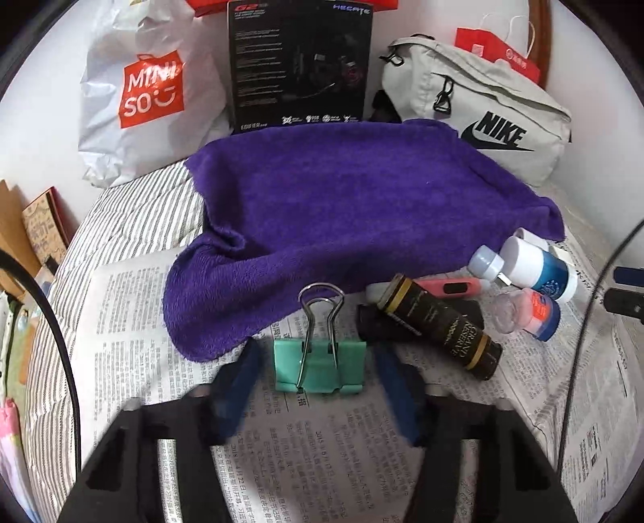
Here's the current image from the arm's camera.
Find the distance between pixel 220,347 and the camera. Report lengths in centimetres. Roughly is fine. ~12 cm
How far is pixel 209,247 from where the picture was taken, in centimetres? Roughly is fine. ~12 cm
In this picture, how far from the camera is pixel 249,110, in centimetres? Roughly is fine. ~30 cm
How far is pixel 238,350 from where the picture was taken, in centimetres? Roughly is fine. ~12 cm
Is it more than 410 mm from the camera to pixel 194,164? No
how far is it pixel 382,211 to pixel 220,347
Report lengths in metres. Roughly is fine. ~0.16 m
